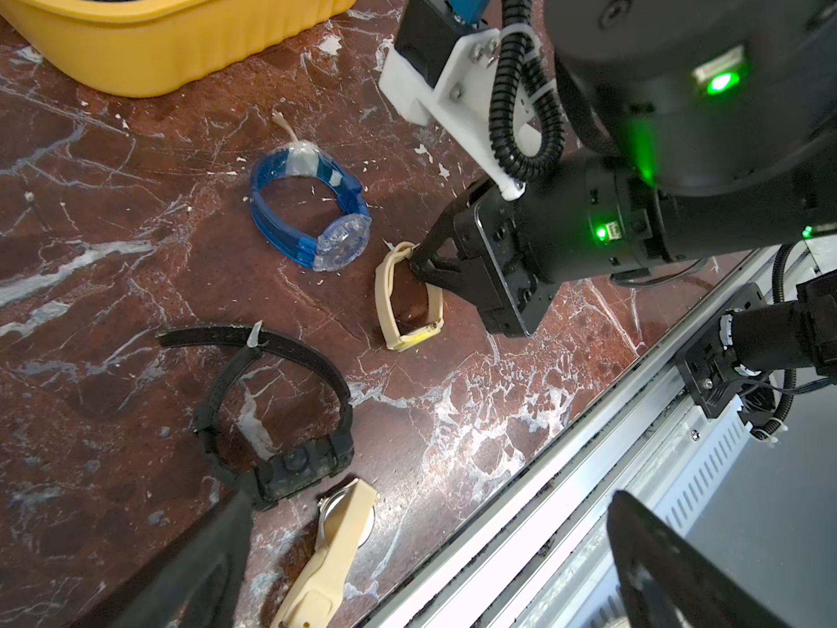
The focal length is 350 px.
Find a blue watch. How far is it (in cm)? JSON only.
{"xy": [327, 251], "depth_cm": 20.3}
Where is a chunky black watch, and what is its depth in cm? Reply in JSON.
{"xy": [289, 472], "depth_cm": 15.4}
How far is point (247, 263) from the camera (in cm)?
21.4
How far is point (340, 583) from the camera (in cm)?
17.2
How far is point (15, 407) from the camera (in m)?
0.160
